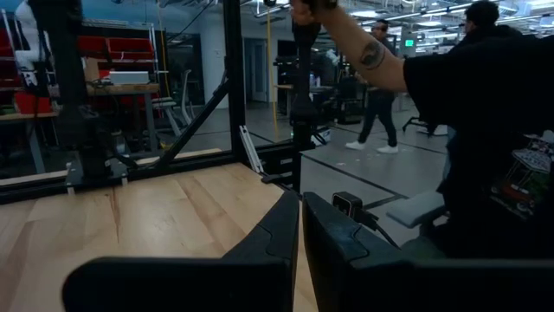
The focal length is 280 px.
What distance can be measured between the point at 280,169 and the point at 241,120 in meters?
0.21

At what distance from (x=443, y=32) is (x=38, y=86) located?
18.075 feet

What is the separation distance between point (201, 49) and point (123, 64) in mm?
1356

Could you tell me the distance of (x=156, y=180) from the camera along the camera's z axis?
0.70 metres

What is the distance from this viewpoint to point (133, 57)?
3.54 m

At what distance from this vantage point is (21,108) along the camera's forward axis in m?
2.34

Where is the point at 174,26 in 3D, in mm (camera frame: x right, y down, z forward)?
(-1600, -2019, 4255)

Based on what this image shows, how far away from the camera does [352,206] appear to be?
1.502ft

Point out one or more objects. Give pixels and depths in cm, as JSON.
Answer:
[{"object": "table", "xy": [173, 225], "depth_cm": 50.1}]

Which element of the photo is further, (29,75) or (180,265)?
(29,75)

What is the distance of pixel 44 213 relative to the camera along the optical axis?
21.35 inches

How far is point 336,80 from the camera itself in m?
4.63

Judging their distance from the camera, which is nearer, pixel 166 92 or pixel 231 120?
pixel 231 120

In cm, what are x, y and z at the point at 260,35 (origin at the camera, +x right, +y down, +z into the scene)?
(-31.6, -206.1, 466.5)

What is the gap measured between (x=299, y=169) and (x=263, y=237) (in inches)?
34.40

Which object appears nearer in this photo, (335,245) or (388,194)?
(335,245)

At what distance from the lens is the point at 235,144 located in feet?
2.67

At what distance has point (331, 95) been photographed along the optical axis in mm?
4676
